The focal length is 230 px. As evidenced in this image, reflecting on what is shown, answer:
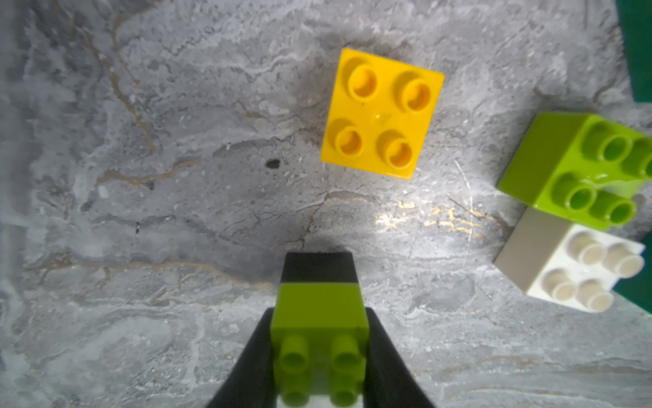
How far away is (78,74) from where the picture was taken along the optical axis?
7.7 cm

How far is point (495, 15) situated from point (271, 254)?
0.11 metres

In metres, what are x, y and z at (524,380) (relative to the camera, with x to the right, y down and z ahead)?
(0.118, 0.101, 0.133)

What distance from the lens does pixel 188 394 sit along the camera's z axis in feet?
0.44

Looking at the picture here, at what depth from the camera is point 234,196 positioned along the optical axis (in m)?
0.09

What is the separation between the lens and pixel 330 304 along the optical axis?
7.8cm

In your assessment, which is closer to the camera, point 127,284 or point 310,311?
point 310,311

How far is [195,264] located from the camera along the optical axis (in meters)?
0.10

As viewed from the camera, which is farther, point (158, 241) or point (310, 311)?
point (158, 241)

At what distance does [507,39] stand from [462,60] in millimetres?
15

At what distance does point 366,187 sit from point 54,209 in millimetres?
128

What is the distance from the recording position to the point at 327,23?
7.3 centimetres

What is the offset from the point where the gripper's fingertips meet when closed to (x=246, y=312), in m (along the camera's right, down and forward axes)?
(-0.038, 0.004, 0.018)

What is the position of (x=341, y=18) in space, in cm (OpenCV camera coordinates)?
(0.6, -5.2, 7.3)

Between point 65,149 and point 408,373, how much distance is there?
13.7 centimetres

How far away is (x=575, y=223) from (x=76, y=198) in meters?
0.19

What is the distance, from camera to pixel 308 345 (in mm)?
72

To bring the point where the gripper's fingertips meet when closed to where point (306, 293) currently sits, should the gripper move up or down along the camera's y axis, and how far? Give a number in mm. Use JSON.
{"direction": "up", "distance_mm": 18}

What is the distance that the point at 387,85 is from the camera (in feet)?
0.20

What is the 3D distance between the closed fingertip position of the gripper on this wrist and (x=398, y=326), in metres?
0.05

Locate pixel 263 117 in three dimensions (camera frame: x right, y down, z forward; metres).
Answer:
(-0.021, -0.026, 0.083)

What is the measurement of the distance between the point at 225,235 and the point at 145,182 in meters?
0.04

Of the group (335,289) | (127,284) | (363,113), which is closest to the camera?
(363,113)

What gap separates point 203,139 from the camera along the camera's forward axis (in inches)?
3.35

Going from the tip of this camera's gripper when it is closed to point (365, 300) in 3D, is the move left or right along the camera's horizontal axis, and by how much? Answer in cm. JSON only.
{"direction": "right", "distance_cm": 2.1}

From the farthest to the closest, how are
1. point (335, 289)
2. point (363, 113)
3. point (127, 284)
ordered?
point (127, 284), point (335, 289), point (363, 113)

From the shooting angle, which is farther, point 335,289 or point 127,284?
point 127,284
